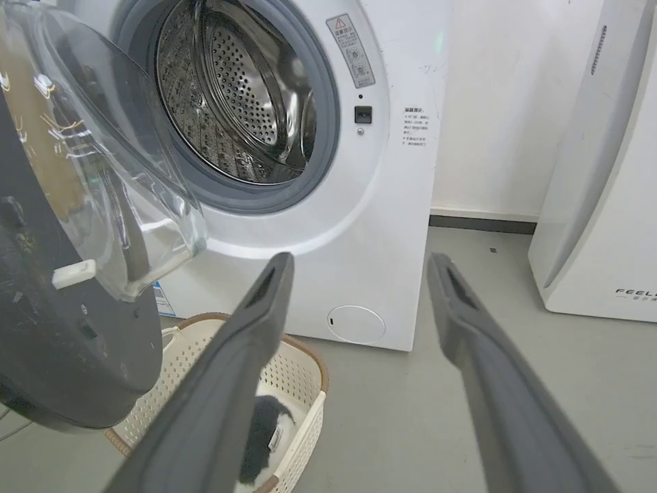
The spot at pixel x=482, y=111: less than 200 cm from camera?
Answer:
Yes
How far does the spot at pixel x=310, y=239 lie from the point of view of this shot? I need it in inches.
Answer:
22.6 in
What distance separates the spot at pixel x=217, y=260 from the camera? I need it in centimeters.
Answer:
64.2 cm
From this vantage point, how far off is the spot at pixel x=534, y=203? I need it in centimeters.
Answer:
93.7 cm
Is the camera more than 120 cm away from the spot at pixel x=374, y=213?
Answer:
No
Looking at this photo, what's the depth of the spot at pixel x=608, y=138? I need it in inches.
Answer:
20.4 in
